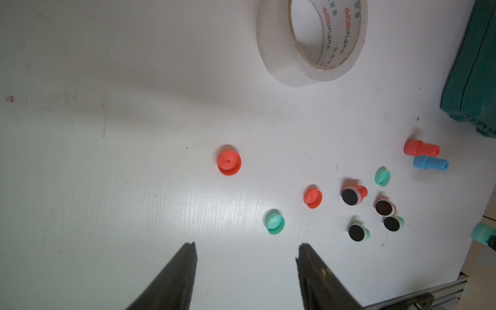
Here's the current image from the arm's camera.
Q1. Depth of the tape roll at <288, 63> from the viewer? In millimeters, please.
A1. That's 157 millimeters.

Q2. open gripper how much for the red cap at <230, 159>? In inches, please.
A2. Just about 1.0 inches.

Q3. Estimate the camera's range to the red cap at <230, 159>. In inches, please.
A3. Somewhere near 7.5 inches.

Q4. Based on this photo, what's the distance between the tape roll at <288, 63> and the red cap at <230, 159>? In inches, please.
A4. I'd say 4.2 inches.

